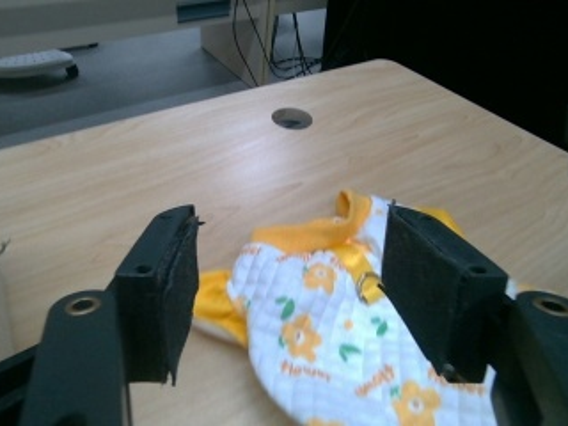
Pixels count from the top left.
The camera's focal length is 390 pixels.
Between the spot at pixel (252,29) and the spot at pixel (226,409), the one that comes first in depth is the spot at pixel (226,409).
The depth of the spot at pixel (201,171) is 38.1 cm.
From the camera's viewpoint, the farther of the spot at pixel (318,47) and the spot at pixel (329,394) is the spot at pixel (318,47).
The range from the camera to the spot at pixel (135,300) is 6.7 cm.
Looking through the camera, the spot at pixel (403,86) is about 56.1 cm away.
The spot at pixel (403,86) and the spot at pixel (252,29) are 119.3 cm apart.
